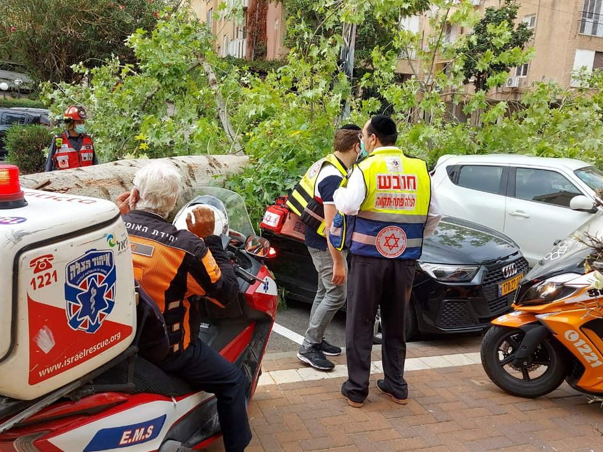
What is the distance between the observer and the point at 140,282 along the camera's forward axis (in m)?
2.52

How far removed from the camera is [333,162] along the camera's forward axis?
13.8ft

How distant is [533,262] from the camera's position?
6.90 metres

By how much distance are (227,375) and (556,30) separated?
35262mm

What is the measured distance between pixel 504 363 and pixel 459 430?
2.50 ft

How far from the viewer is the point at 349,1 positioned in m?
7.91

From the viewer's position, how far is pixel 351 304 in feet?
12.7

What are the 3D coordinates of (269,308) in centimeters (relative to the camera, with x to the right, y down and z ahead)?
(-19, 49, 337)

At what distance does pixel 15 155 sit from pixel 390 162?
9.23 m

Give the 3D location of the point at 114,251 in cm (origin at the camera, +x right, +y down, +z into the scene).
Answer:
(-66, 9, 201)

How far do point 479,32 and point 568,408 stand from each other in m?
6.88

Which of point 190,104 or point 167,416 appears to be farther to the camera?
point 190,104

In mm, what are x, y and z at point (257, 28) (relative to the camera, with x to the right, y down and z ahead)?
(-2232, -10041, 28981)

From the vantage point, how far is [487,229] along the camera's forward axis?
237 inches

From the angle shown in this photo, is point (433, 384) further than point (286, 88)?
No

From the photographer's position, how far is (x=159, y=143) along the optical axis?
762 centimetres

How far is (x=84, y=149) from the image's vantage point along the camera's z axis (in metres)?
7.07

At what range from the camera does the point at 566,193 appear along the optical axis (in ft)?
22.4

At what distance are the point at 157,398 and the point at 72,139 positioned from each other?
17.4 ft

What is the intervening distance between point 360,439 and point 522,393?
136 centimetres

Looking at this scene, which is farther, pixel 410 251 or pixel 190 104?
pixel 190 104

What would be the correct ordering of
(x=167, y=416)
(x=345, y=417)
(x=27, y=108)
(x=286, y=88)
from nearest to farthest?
(x=167, y=416) → (x=345, y=417) → (x=286, y=88) → (x=27, y=108)

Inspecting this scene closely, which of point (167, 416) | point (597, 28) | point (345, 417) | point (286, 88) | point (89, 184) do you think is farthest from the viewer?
point (597, 28)
